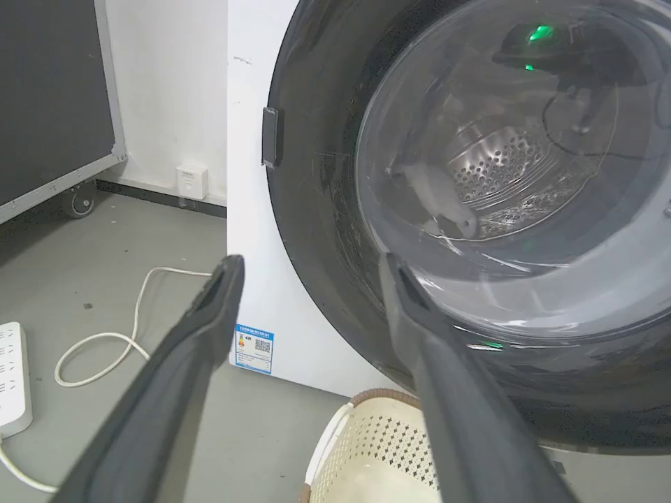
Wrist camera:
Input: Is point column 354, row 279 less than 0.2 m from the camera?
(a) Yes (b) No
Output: (b)
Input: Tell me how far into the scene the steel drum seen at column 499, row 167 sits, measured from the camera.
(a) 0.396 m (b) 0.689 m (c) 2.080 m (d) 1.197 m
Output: (a)
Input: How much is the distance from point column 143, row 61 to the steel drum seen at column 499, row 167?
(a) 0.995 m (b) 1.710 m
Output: (a)
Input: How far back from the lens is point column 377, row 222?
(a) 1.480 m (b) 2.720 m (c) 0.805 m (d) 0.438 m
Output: (d)
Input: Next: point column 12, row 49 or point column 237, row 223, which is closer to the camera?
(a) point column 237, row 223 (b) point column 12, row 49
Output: (a)
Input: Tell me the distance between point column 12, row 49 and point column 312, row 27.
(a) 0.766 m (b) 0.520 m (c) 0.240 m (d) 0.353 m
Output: (a)
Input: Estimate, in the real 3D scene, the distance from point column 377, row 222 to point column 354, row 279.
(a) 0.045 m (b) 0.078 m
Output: (b)
